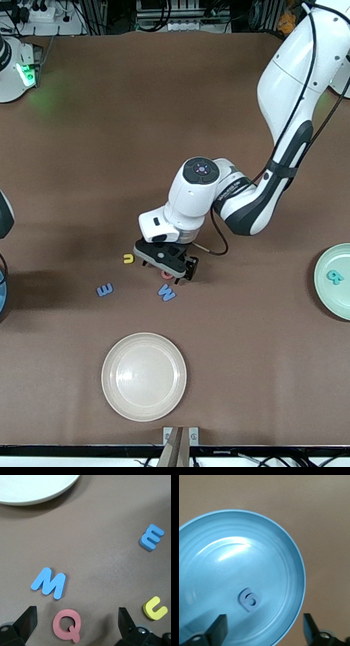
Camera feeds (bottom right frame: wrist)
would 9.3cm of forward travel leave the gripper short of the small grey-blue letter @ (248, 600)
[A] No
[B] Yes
[A]
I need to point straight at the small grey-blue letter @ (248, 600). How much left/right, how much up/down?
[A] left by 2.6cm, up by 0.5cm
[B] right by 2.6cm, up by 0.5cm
[A]
